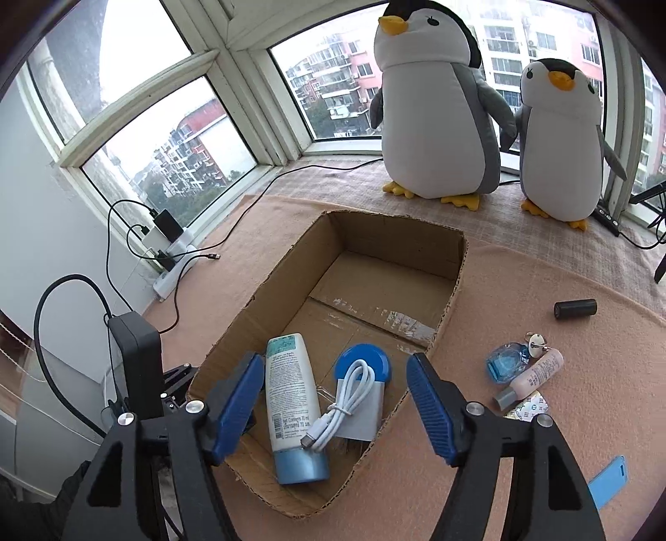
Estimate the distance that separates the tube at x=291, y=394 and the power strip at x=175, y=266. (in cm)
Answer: 40.0 centimeters
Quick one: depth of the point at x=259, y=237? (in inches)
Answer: 16.8 inches
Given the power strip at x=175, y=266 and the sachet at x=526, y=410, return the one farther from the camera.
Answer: the power strip
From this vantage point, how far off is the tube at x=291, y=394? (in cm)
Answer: 20.1 centimeters
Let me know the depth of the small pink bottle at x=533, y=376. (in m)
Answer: 0.149 meters
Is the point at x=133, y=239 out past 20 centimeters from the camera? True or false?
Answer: true
